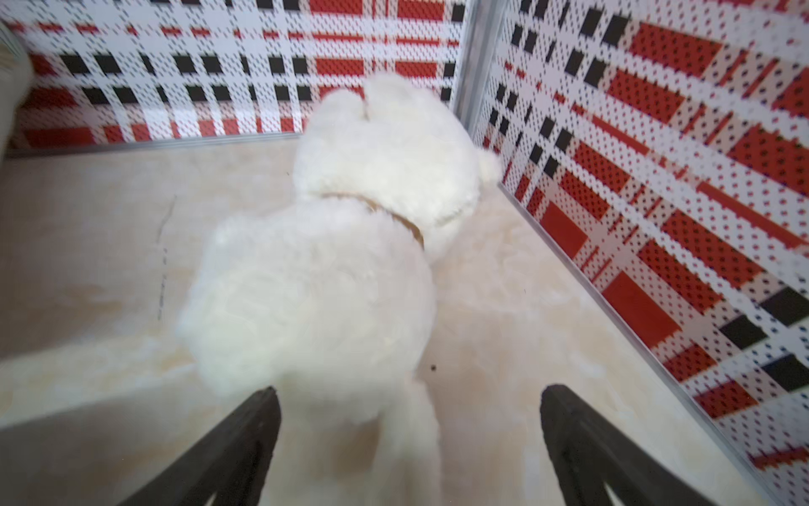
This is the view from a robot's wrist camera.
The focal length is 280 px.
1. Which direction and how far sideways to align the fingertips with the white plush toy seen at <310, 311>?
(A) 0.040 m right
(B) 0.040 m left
B
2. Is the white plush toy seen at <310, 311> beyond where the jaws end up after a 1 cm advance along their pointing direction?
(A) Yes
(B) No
A
